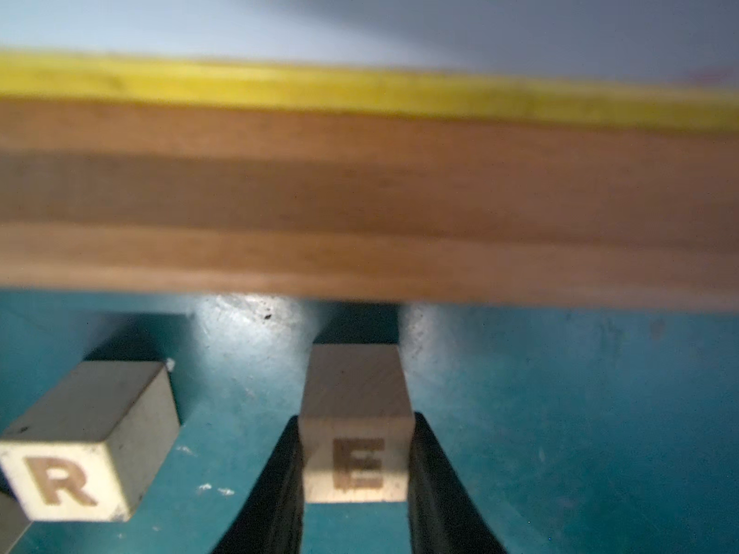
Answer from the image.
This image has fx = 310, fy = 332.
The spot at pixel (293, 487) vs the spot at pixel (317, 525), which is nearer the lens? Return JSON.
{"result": "spot at pixel (293, 487)"}
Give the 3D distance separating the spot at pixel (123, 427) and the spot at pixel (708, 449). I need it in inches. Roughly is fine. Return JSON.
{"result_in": 8}
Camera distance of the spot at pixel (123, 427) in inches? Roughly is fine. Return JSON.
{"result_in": 3}
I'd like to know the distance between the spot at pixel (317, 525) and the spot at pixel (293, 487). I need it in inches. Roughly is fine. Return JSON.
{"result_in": 3}
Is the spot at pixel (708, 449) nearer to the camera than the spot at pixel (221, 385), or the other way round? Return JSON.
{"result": "spot at pixel (221, 385)"}
